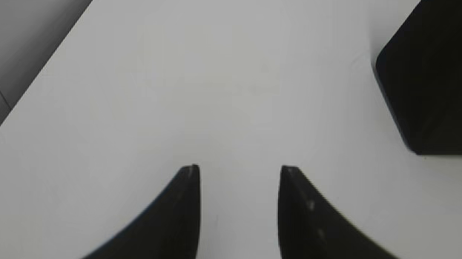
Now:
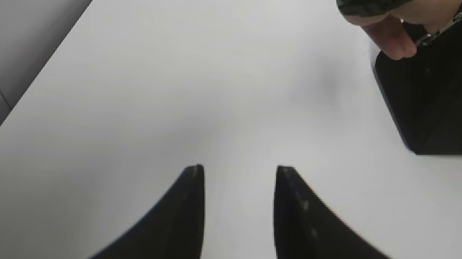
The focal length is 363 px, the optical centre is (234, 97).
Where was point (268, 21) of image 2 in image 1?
[269, 21]
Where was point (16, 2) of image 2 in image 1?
[16, 2]
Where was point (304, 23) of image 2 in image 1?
[304, 23]
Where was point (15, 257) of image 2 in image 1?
[14, 257]
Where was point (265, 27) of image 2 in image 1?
[266, 27]
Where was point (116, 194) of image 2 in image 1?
[115, 195]
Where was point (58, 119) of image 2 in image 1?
[57, 119]
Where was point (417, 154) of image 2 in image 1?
[417, 154]
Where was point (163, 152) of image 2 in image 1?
[163, 152]
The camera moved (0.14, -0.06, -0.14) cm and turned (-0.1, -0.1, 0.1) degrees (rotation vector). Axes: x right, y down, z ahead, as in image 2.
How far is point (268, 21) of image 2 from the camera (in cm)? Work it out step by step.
Same point in image 1: (269, 21)
Lens distortion: small
Corrected for the turn = (269, 21) rotated by (0.1, 0.1, -0.1) degrees = (270, 20)
Shift in x = 270 − 268 = 2 px, too small to triangulate
Depth by eye ≈ 57.9 cm
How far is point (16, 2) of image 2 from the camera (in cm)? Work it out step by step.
Same point in image 1: (16, 2)
Lens distortion: small
Corrected for the turn = (16, 2) rotated by (0.1, 0.1, -0.1) degrees = (17, 2)
Shift in x = 17 − 16 = 1 px, too small to triangulate
Depth by eye ≈ 44.8 cm
